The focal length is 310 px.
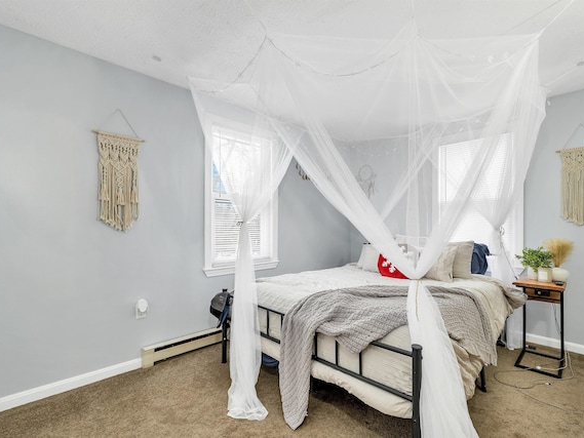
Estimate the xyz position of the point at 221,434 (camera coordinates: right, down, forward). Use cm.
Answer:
(-43, 131, 191)

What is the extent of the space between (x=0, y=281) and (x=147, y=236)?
1.00 metres

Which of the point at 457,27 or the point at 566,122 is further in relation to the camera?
the point at 566,122

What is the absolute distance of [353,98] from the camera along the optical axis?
217 centimetres

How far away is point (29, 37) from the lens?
234 centimetres

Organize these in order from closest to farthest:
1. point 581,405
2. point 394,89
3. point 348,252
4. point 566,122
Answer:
point 394,89 → point 581,405 → point 566,122 → point 348,252

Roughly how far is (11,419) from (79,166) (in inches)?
70.5

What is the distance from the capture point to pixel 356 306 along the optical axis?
6.58ft

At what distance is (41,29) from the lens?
2.26 m

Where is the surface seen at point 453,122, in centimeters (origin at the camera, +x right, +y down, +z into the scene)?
(98, -59, 188)

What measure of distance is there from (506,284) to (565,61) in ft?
6.34

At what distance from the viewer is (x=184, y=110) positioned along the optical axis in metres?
3.14

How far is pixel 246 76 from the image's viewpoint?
2.22 metres

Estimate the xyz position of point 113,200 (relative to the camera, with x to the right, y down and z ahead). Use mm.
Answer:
(-1492, -154, 2670)

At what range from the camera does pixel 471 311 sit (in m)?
2.08

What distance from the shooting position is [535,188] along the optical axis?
321 cm

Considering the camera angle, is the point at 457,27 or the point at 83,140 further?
the point at 83,140

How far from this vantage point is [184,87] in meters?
3.13

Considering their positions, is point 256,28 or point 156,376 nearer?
point 256,28

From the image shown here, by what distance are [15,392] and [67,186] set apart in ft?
4.94

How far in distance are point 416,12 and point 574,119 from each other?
7.54 ft

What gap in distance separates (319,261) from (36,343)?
9.95 feet

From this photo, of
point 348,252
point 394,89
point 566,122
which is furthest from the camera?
point 348,252
